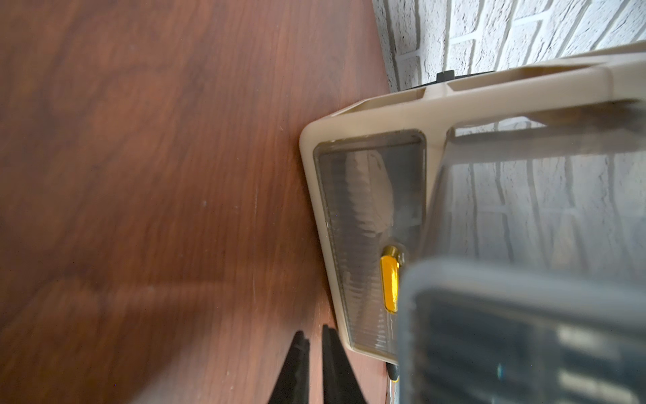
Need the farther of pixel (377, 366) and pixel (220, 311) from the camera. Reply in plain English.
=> Pixel (377, 366) is further away.
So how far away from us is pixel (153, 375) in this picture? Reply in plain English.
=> Depth: 2.9 inches.
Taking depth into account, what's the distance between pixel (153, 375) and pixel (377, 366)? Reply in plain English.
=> approx 16.0 inches
